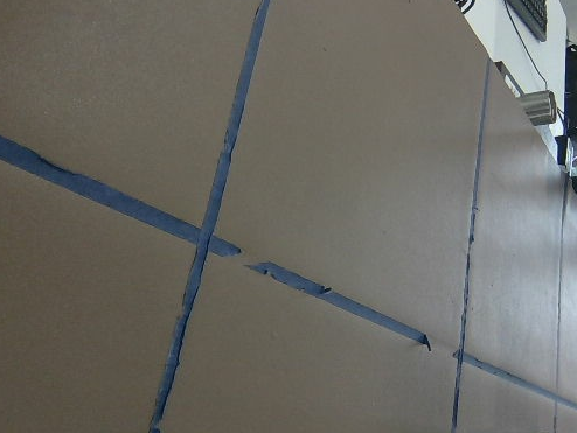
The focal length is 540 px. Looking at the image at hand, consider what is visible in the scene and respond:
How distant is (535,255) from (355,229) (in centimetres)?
51.1

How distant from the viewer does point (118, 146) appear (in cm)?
28.3

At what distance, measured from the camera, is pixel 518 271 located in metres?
0.78

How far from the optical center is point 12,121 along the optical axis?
242 mm

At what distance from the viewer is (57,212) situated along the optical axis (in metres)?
0.26

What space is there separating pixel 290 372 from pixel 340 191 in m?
0.15

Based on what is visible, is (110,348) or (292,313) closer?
(110,348)

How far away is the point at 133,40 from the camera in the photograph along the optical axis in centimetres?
29.3

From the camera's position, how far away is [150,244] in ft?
0.97

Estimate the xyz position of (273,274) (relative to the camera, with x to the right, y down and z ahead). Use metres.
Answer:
(-0.010, 0.040, 0.374)

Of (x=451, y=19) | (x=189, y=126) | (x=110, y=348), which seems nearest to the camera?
(x=110, y=348)

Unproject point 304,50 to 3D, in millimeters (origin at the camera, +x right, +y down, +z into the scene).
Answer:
(12, -127, 412)

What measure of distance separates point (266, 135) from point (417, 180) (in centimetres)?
22.7

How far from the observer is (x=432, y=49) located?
0.59 m

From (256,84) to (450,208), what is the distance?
325 millimetres

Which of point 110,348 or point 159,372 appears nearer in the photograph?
point 110,348

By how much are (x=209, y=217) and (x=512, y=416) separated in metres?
0.58

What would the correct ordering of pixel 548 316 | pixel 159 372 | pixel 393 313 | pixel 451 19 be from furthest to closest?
1. pixel 548 316
2. pixel 451 19
3. pixel 393 313
4. pixel 159 372

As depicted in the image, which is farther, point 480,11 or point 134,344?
point 480,11

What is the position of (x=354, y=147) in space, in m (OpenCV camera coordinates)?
(0.056, -0.059, 0.460)

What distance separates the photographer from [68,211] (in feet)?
0.86

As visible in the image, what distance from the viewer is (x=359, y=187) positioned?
46.4 cm

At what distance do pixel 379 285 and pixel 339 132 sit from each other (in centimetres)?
13.9
